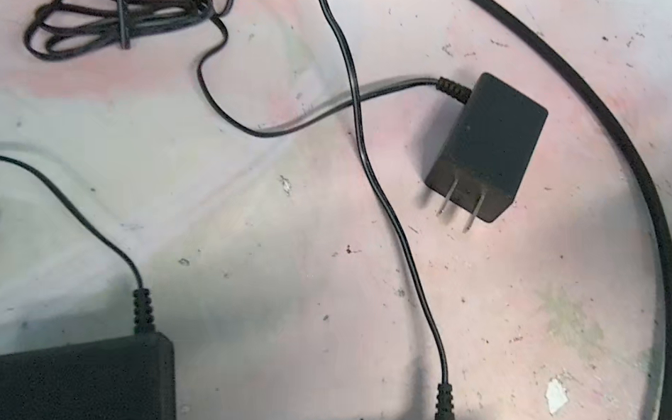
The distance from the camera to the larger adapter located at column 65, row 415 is 143mm.
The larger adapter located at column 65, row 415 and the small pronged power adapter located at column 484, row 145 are 162mm apart.
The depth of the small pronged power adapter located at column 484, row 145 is 190mm.
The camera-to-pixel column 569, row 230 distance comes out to 210mm.
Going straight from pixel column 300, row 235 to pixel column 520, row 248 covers 97mm.
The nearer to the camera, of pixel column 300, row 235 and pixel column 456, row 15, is pixel column 300, row 235.
